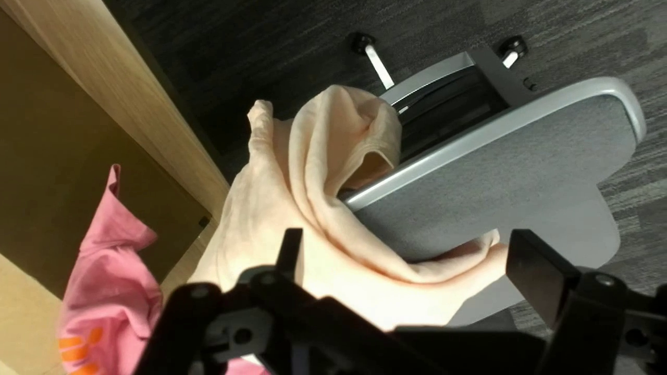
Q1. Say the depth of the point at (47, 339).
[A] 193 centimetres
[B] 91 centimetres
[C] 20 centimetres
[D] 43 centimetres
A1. D

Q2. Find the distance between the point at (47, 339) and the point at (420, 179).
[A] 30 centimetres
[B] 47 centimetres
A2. B

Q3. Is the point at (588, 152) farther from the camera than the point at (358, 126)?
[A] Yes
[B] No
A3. B

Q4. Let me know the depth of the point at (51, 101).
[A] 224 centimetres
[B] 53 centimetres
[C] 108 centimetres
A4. B

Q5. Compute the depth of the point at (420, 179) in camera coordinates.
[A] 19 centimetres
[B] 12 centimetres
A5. A

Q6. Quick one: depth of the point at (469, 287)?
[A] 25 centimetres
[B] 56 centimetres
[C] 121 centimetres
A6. A

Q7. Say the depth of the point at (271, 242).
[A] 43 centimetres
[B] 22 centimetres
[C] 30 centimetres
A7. B

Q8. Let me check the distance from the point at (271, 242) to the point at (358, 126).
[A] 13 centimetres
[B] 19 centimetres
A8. A

